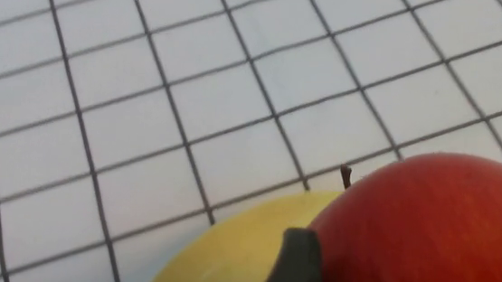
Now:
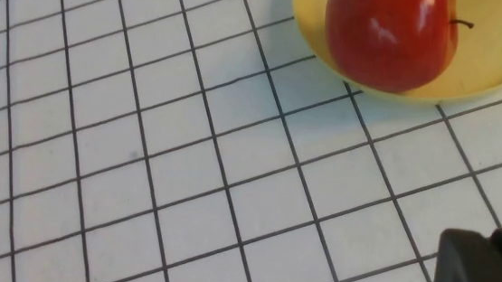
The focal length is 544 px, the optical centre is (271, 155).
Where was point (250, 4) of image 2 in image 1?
out of view
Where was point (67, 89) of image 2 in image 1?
out of view
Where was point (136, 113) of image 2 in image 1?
out of view
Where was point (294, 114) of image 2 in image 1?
out of view
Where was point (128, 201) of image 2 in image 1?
out of view
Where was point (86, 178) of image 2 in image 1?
out of view
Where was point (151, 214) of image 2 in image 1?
out of view
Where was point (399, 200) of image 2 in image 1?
out of view
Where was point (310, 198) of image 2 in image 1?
out of view
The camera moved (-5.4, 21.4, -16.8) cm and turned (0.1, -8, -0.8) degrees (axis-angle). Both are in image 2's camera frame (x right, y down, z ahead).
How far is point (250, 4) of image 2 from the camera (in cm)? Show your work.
Same point in image 1: out of view, so can't triangulate
Depth by eye ~ 41.1 cm
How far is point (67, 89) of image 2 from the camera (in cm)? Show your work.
Same point in image 1: out of view, so can't triangulate
Depth by eye ~ 40.9 cm
